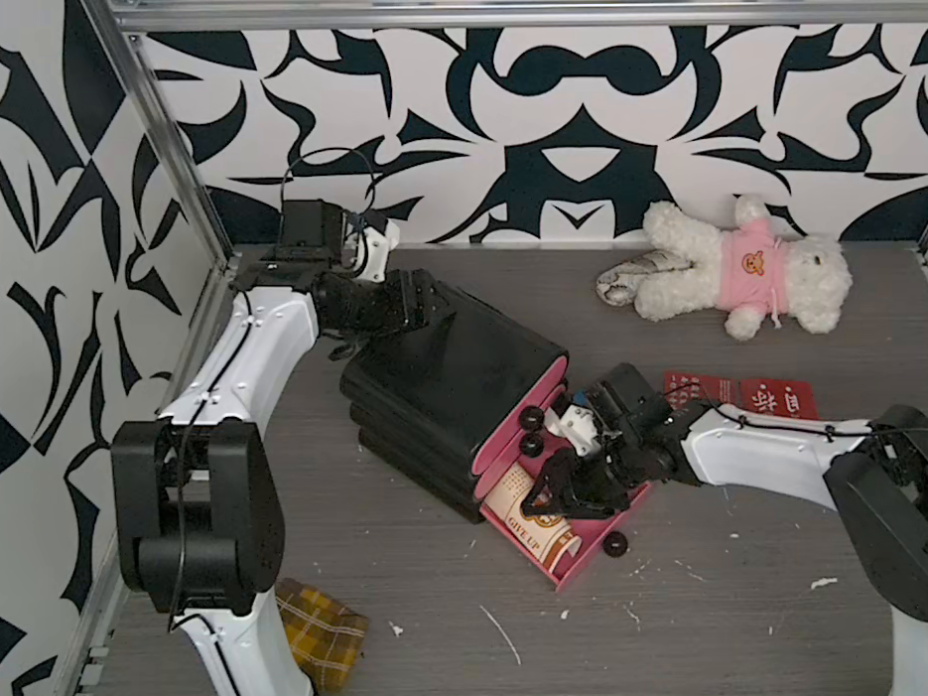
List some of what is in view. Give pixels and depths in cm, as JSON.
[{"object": "white teddy bear pink shirt", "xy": [759, 270], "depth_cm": 109.3}, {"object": "aluminium frame back crossbar", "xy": [283, 7], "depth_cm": 94.7}]
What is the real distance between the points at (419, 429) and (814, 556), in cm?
50.1
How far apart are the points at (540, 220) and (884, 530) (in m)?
0.828
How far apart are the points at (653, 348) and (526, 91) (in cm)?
41.2
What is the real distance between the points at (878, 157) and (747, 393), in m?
0.424
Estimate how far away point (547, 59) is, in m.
1.016
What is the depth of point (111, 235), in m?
0.986
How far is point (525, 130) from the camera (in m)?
1.101
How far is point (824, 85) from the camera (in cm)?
105.2
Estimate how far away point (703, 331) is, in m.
1.115
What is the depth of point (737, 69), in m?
1.030
